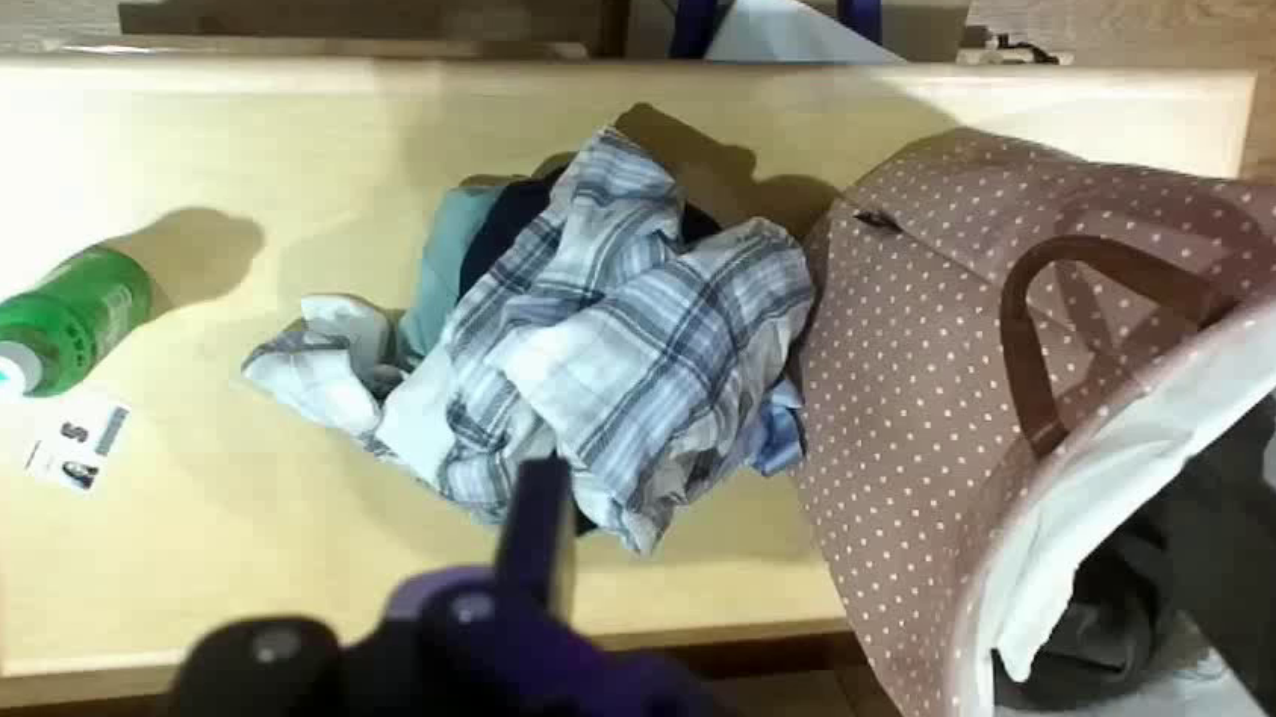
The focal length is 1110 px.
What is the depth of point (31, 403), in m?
0.86
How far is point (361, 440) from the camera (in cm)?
83.5
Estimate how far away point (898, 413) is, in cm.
72.0
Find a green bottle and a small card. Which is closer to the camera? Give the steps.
Green bottle: pixel (55, 325), depth: about 69.5 cm
Small card: pixel (82, 419), depth: about 87.0 cm
Comparison: 69.5 < 87.0
Closer: green bottle
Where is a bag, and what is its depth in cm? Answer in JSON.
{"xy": [1078, 303], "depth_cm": 57.6}
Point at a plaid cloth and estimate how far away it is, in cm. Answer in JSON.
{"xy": [621, 333], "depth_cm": 73.3}
